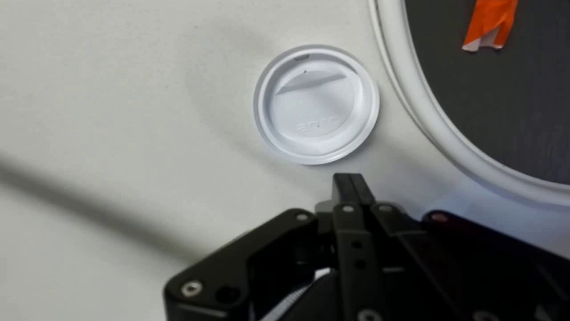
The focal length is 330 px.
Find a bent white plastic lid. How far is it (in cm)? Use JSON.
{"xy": [315, 100], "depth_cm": 24.3}
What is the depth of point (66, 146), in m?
0.264
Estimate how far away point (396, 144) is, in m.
0.265
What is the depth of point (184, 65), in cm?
22.9
